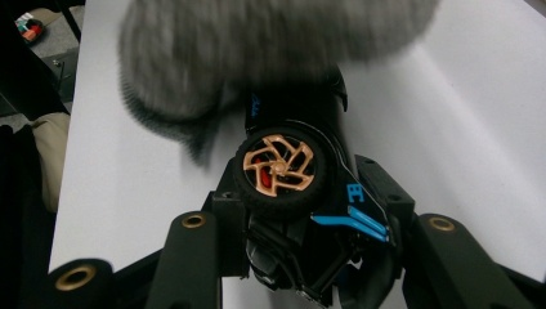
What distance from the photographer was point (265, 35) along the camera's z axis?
7.1cm

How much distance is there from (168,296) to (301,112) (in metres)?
0.060

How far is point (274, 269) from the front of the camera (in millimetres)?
72

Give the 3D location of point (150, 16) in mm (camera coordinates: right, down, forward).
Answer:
(-31, -35, 70)

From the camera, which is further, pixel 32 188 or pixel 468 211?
pixel 32 188

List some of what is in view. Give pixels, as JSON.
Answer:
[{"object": "cloth", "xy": [258, 44]}]

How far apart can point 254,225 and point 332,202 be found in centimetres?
2.1

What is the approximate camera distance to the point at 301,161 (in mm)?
78

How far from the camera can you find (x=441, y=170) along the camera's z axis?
13.2 cm

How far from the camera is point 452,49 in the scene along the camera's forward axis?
171 mm

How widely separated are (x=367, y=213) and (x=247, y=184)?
3.1cm

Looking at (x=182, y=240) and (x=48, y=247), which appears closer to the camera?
(x=182, y=240)

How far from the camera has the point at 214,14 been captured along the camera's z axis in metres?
0.068

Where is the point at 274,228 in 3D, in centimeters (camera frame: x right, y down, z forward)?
(0.1, 1.9, 7.3)

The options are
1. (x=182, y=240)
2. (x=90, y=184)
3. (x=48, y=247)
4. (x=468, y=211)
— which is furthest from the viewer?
(x=48, y=247)

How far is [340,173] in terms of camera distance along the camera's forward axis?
3.02 inches

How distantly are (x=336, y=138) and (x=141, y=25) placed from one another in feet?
0.200

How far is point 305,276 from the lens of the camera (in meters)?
0.070
